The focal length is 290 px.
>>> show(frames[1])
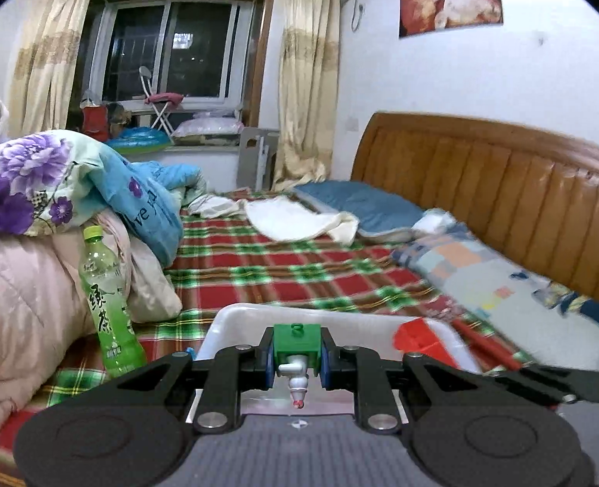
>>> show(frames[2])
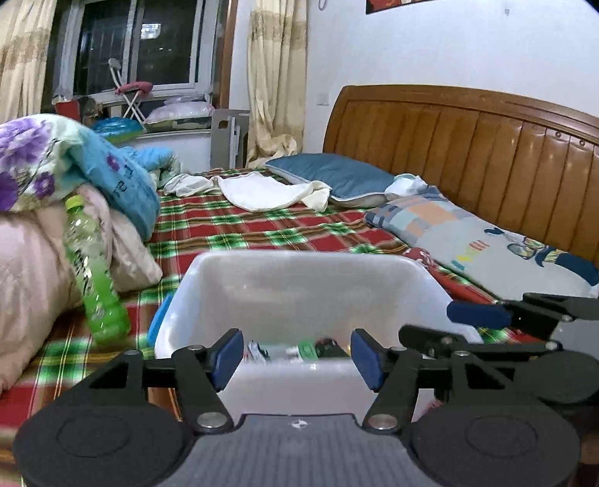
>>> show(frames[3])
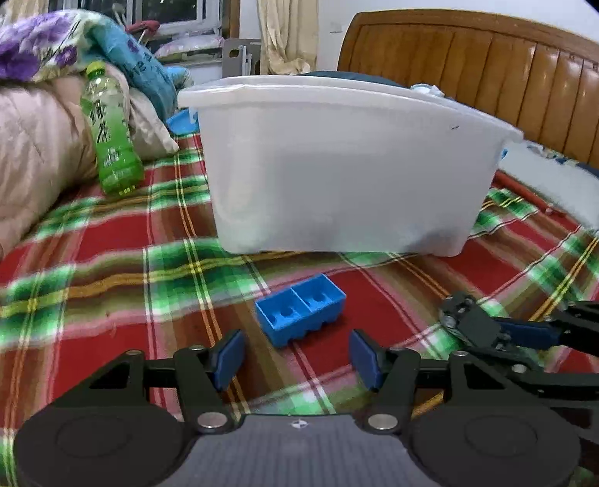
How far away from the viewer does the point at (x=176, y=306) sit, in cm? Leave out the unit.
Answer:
18.2
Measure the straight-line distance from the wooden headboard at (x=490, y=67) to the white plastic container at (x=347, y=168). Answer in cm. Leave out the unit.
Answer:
102.1
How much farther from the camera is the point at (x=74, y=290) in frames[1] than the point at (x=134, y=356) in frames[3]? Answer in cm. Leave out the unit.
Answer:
23.9
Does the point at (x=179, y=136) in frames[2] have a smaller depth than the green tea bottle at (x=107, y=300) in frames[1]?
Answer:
nope
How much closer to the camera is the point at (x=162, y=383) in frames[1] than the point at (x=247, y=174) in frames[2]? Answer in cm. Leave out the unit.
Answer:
124.8
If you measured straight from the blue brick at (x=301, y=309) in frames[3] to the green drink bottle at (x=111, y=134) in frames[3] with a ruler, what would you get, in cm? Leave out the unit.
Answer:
33.4
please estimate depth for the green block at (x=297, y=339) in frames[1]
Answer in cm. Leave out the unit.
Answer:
12.1
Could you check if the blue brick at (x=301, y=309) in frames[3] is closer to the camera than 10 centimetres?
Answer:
nope
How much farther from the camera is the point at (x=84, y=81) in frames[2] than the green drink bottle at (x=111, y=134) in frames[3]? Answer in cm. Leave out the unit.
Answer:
141.3
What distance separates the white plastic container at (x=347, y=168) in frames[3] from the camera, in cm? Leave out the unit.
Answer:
19.7
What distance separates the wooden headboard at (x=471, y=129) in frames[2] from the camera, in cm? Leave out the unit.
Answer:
86.9
